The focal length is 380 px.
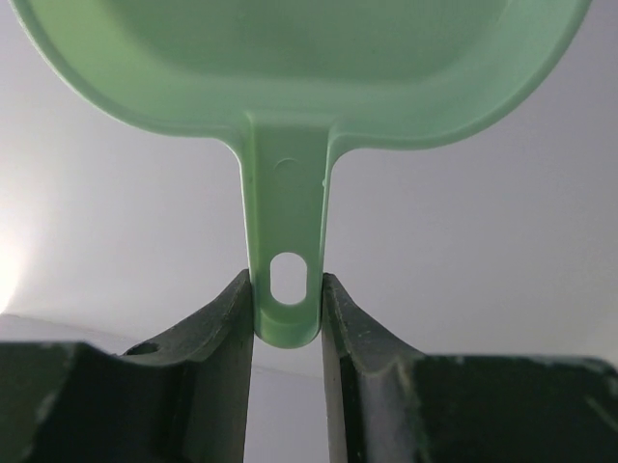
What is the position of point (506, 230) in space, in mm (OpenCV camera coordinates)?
(191, -4, 361)

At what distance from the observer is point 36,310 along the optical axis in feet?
2.077

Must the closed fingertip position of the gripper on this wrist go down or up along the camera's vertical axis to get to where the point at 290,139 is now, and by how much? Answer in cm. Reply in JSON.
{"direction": "up", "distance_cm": 4.4}

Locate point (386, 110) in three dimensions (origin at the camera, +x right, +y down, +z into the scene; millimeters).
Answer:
(23, -36, 109)

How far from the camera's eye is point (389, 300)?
0.473 metres

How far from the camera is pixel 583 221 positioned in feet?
1.113

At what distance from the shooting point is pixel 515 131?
287mm

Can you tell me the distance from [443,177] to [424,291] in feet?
0.559

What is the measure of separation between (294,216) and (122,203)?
0.383 m

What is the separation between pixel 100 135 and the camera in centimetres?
37.5

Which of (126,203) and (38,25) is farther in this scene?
(126,203)

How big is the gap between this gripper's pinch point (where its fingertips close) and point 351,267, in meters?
0.296

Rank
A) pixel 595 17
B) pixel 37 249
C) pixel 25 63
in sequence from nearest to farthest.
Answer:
1. pixel 595 17
2. pixel 25 63
3. pixel 37 249

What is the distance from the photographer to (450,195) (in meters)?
0.341

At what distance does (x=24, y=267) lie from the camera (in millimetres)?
552

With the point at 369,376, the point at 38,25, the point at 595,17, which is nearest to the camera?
the point at 369,376

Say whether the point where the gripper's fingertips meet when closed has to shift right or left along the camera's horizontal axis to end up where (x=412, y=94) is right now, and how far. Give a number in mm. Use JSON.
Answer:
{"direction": "right", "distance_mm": 36}

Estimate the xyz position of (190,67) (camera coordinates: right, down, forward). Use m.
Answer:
(-0.033, -0.047, 0.106)

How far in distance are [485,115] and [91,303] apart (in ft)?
2.107

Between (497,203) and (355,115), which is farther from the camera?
(497,203)

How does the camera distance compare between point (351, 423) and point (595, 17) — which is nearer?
point (351, 423)

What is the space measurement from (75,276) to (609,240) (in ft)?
2.166

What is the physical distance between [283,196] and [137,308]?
1.803 feet

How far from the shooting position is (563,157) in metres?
0.297

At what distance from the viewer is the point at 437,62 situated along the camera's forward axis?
0.105 meters

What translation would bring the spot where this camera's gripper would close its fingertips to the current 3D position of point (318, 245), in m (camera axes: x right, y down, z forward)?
(0.009, -0.014, -0.029)

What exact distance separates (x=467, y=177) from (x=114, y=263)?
456 millimetres
